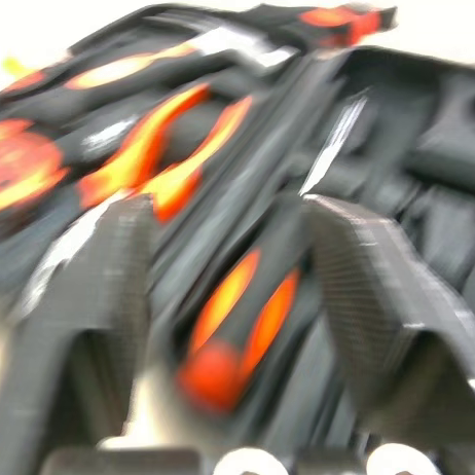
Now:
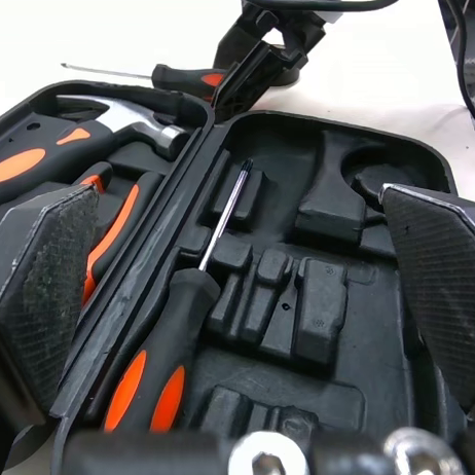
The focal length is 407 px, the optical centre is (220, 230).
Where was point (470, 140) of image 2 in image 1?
out of view
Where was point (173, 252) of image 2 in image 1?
[277, 170]
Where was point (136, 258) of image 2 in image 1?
[239, 169]
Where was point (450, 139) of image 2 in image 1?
out of view
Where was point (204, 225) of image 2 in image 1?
[309, 151]
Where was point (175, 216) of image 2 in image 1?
[282, 135]
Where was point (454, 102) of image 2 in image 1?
out of view
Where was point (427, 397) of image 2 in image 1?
out of view
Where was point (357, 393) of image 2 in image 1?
out of view
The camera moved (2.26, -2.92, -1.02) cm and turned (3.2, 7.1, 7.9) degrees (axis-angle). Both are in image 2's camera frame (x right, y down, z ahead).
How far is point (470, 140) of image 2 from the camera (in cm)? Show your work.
In image 1: out of view, so can't triangulate
Depth ≈ 32.6 cm
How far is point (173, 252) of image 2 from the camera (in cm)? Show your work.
In image 1: (277, 170)
Lens distortion: small
With the camera's turn undone = (277, 170) rotated by (-3.2, -7.1, -7.9) degrees = (219, 190)
Shift in y = 190 - 252 = -62 px
Pixels from centre = 190 - 230 = -40 px
Depth = (focal length * move down - pixels from centre * move ahead) / shift = (407 * (-2.92) - (-40) * (-1.02)) / (-62) = (-1188.44 - 40.8) / (-62) = -1229.24 / (-62) = 19.8 cm
